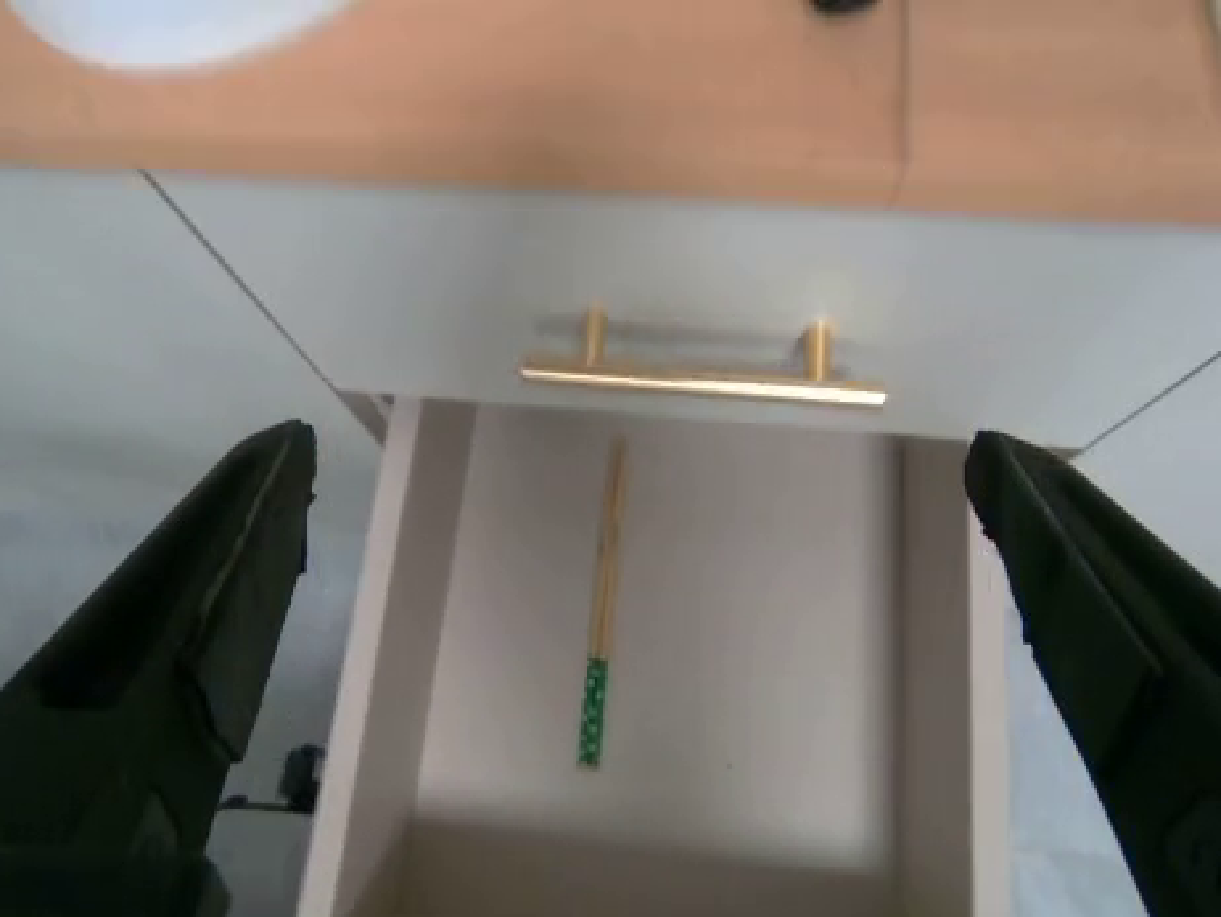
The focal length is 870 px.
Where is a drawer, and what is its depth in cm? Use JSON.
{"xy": [788, 807], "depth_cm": 55.7}
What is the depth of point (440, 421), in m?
0.552
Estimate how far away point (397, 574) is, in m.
0.487
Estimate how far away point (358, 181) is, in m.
0.305
